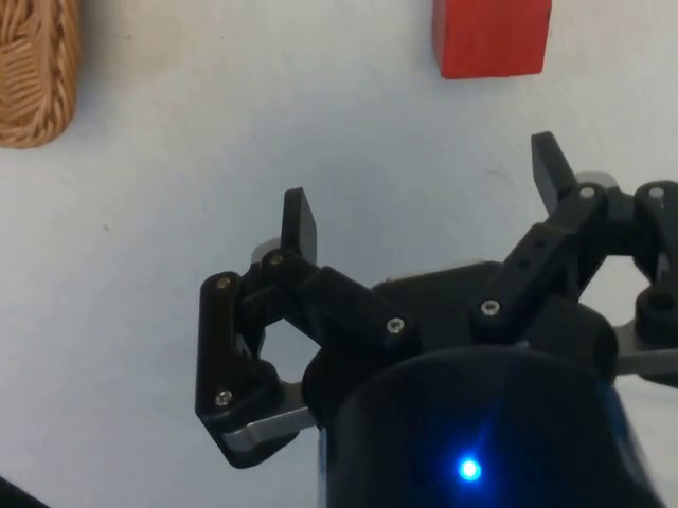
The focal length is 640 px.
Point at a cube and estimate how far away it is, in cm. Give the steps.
Pixel: (492, 37)
Opposite edges: (432, 39), (547, 39)
Apparent size = 547 − 432 = 115 px
Real size ≈ 5.7 cm
Distance from the camera = focal length × real size ÷ apparent size = 640 × 5.7 ÷ 115 = 31.7 cm
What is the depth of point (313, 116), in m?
0.385
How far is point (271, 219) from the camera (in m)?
0.432
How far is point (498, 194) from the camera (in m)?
0.421
